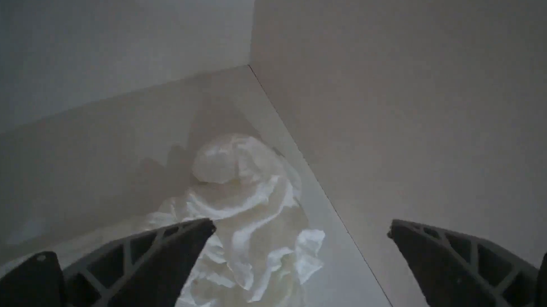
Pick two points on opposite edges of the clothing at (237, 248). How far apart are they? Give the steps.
Real span ≈ 17.4 cm
Edge pixels: (185, 292), (299, 198)
Apparent span = √((299 − 185)² + (292 − 198)²) = 148 px
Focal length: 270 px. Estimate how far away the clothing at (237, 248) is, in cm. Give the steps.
Depth = focal length × real span ÷ apparent span = 270 × 17.4 ÷ 148 = 31.7 cm
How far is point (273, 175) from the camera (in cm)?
32.8
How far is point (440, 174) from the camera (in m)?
0.22
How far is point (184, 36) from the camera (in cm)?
39.3
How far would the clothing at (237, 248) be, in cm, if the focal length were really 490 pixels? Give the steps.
Depth = focal length × real span ÷ apparent span = 490 × 17.4 ÷ 148 = 57.6 cm
